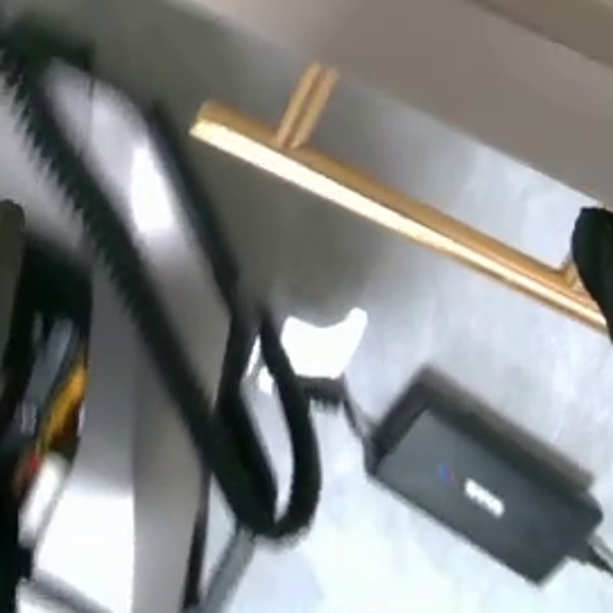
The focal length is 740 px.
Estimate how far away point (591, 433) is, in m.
0.70
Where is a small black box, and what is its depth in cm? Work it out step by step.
Pixel: (458, 460)
Edges: (388, 415), (581, 544)
Span in pixels = √((581 - 388)² + (544 - 415)²) = 232 px
Real span ≈ 22.5 cm
Depth = focal length × real span / span in pixels = 740 × 22.5 / 232 = 71.8 cm
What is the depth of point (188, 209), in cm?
43.1
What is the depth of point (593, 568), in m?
0.75
